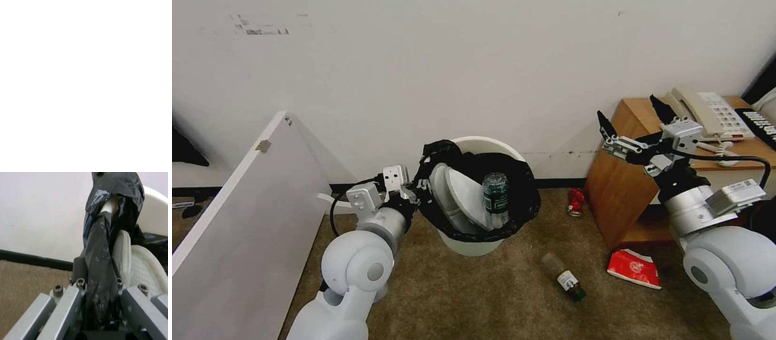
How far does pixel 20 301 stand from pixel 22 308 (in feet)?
0.089

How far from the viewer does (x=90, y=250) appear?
11.0cm

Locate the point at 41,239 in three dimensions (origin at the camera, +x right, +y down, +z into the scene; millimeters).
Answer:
(-200, -58, 526)

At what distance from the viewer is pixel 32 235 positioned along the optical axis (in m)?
0.503

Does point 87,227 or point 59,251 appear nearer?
point 87,227

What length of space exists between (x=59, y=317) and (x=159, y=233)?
196 mm

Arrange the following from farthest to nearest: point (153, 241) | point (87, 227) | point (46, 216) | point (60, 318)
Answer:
point (46, 216)
point (153, 241)
point (87, 227)
point (60, 318)

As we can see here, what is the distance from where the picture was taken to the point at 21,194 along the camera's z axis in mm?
393

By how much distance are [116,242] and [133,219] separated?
0.032m

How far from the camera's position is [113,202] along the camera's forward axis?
133mm

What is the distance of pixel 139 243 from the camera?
186 millimetres

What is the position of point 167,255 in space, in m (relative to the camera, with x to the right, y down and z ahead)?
(0.140, 0.000, 0.193)

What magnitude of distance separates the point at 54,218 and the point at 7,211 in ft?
0.578

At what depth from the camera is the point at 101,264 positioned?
0.100 metres

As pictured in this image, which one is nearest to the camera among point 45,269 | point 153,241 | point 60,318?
point 60,318

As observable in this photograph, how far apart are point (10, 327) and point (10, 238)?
0.278 m

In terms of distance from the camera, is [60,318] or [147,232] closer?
[60,318]

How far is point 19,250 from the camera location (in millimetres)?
551

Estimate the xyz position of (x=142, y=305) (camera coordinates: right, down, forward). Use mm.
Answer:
(39, 25, 75)

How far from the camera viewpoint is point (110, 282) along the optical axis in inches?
3.65

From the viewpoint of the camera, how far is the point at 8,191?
38.0cm

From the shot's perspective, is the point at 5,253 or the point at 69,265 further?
the point at 69,265

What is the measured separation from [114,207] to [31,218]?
40.9 centimetres
